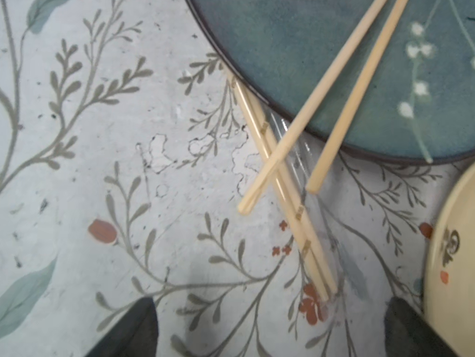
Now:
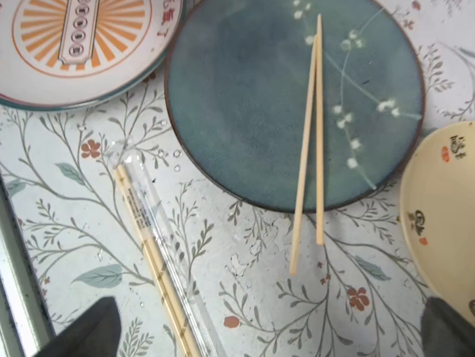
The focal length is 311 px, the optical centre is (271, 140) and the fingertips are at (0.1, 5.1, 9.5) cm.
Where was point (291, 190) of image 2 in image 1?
[300, 90]
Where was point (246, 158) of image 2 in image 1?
[254, 4]
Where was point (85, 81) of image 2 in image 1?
out of view
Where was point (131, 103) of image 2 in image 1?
out of view
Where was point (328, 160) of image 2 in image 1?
[374, 86]
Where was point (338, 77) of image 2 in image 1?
out of view
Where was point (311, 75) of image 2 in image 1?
out of view
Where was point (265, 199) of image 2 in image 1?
[255, 73]
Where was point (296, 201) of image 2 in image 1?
[301, 109]
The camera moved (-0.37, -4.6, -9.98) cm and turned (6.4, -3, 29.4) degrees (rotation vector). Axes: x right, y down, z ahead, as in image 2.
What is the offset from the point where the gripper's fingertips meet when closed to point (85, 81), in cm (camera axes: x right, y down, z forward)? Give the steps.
Match in image 1: out of view, so can't triangulate
Estimated depth ~ 26.8 cm
Right of the camera ~ -16.0 cm
Down from the camera ~ -4.8 cm
Offset = (right, down, depth) - fingertips = (-16.0, -4.8, 26.8) - (0.1, 5.1, 9.5) = (-16.1, -9.9, 17.3) cm
If I closed now, would that point be between the fingertips? no
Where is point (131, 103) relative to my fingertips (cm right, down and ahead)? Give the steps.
Match in image 1: out of view, so can't triangulate
Estimated depth ~ 27.1 cm
Right of the camera ~ -12.2 cm
Down from the camera ~ -3.0 cm
Offset = (right, down, depth) - fingertips = (-12.2, -3.0, 27.1) - (0.1, 5.1, 9.5) = (-12.3, -8.1, 17.6) cm
If I closed now, would that point be between the fingertips? no
